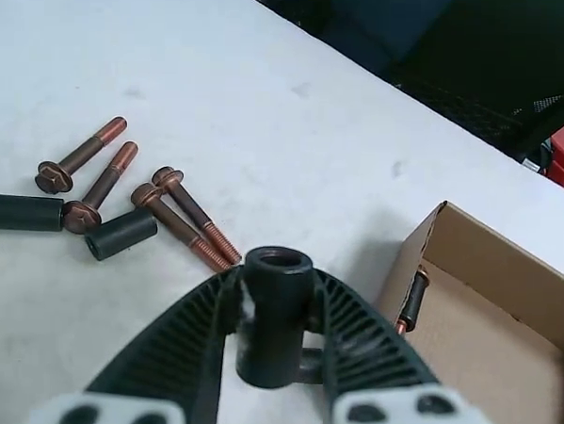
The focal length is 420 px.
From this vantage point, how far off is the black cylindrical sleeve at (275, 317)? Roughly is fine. 122 millimetres
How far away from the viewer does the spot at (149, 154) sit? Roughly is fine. 296 millimetres
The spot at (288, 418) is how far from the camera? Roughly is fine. 214 millimetres
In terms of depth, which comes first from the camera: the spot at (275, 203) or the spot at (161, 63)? the spot at (275, 203)
